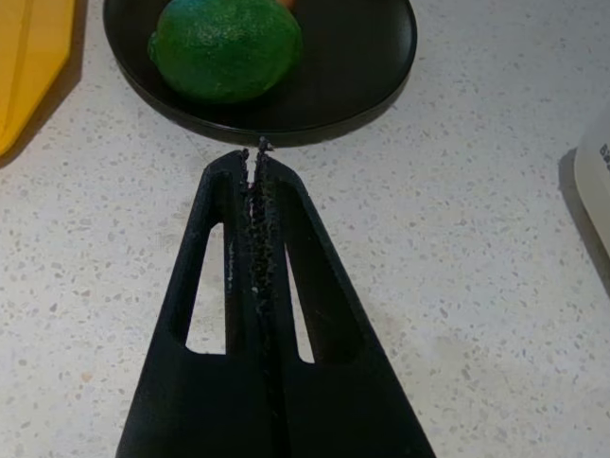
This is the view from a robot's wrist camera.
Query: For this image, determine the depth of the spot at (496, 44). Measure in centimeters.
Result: The spot at (496, 44) is at a depth of 44.0 centimeters.
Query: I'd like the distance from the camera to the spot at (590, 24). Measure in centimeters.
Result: From the viewpoint of this photo, the spot at (590, 24) is 47.0 centimeters away.
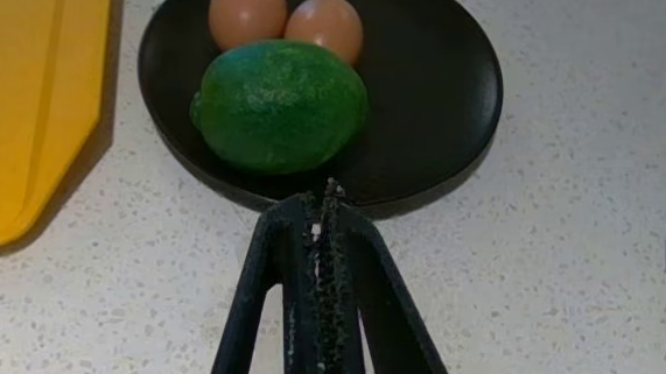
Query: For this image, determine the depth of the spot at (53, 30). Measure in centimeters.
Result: The spot at (53, 30) is at a depth of 44.0 centimeters.
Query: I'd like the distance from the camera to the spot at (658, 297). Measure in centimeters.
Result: From the viewpoint of this photo, the spot at (658, 297) is 38.8 centimeters away.
